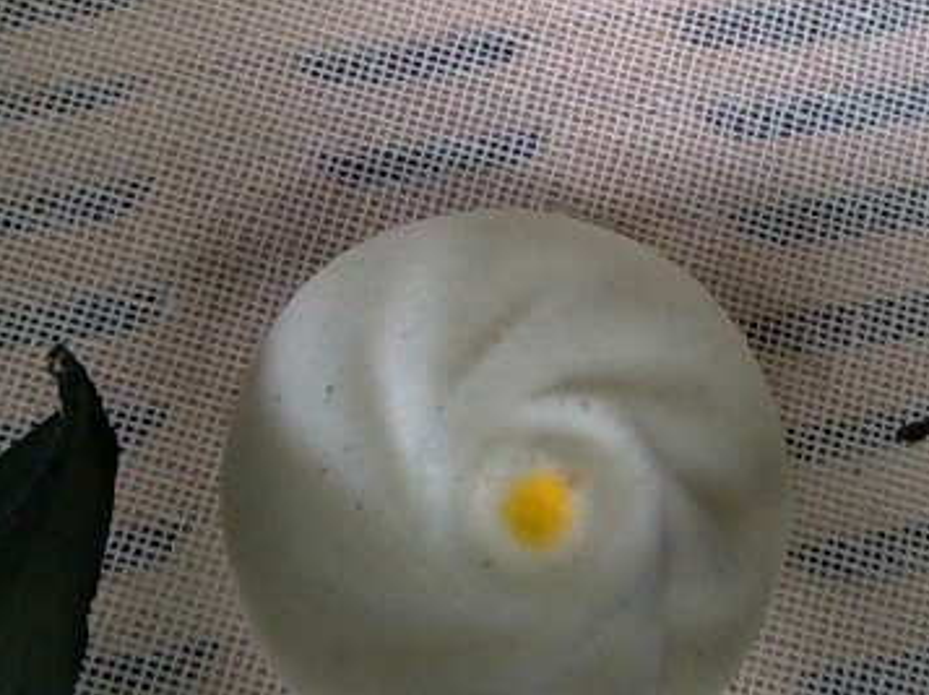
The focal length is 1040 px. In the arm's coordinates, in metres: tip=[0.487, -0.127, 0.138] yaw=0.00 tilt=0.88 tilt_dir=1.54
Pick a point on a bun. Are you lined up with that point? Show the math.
Bun: pixel (506, 495)
Spot straight below the gripper: (537, 431)
Gap right in the image: about -0.005 m
Gap up in the image: about -0.008 m
Image right, in the arm's axes = (cos(yaw), sin(yaw)) = (cos(0.00), sin(0.00)) = (1.000, 0.000)
Image up, in the arm's axes = (-sin(yaw), cos(yaw)) = (0.000, 1.000)
Move = gap right * image right + gap up * image up = -0.005 * (1.000, 0.000) + (-0.008) * (0.000, 1.000) = (-0.005, -0.008) m
New position = tip + move = (0.487, -0.127) + (-0.005, -0.008) = (0.482, -0.135) m
Distance to move = sqrt((-0.005)^2 + (-0.008)^2) = 0.009 m
Lined up (within 0.02 m)? 0.009 < 0.02, so yes
